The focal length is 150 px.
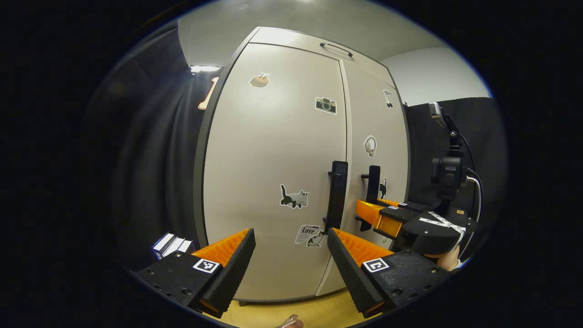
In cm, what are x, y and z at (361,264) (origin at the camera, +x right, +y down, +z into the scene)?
(4.8, 7.7, 6.9)

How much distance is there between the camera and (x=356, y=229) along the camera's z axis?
0.272 meters

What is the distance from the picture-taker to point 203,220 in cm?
19.4

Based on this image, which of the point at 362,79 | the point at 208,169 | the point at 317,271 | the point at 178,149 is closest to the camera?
the point at 208,169

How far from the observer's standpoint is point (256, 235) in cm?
22.0

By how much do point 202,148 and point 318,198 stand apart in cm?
21.9

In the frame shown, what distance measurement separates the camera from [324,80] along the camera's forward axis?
271mm

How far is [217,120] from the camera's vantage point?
21.1 centimetres

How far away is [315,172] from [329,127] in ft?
0.332

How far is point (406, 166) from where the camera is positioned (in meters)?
0.327

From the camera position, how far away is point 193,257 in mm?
67

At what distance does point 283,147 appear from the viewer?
0.784ft

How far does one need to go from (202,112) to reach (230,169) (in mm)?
603

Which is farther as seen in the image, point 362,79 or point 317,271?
point 362,79

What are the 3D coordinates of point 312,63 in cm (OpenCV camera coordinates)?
(5.1, -28.3, 26.8)

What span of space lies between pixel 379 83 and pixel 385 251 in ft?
1.589

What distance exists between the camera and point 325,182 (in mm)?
256

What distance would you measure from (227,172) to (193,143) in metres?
0.542

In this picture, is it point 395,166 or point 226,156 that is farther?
point 395,166

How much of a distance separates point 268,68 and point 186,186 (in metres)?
0.669

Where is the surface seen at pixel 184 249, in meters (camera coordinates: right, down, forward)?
(-0.346, 0.308, 0.296)

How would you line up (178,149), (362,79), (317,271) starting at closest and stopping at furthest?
1. (317,271)
2. (362,79)
3. (178,149)

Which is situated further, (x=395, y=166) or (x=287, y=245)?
(x=395, y=166)
